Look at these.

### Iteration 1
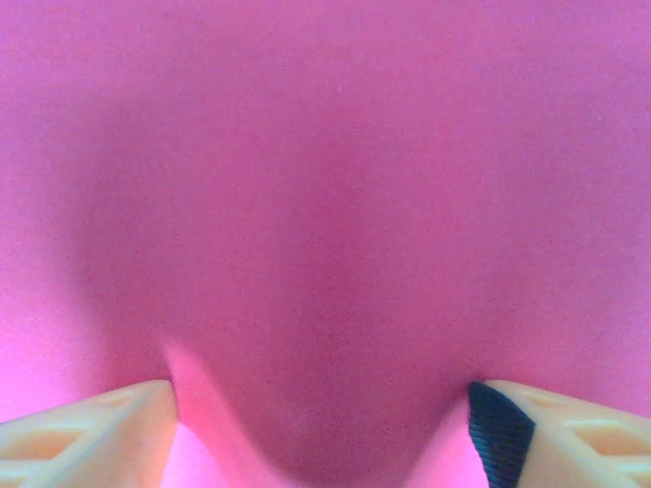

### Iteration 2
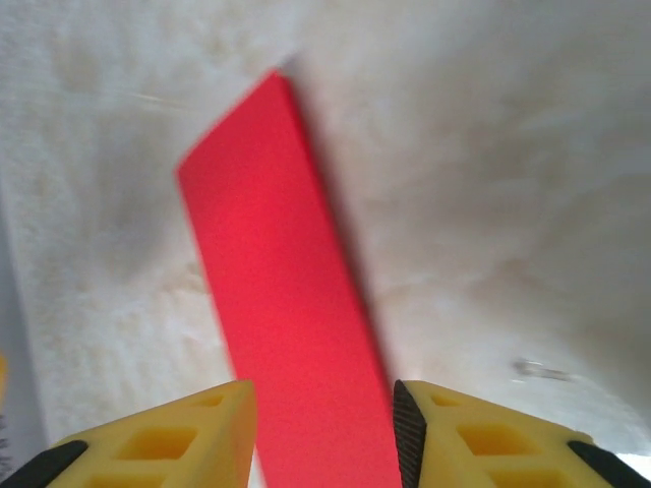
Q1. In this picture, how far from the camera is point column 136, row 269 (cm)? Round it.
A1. Approximately 28 cm.

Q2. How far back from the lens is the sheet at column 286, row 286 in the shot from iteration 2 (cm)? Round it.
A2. Depth: 16 cm.

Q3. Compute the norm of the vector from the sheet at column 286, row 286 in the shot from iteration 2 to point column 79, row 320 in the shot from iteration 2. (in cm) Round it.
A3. Around 32 cm.

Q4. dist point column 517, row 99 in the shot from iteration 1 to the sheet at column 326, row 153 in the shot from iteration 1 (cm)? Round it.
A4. I get 4 cm.

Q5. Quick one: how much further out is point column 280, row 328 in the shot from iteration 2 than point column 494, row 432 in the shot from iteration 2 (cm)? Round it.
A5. By about 10 cm.

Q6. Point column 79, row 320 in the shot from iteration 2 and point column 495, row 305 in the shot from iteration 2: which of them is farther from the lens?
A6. Point column 79, row 320 in the shot from iteration 2, it's more distant.

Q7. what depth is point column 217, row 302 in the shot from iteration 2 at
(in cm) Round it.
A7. 20 cm or so.

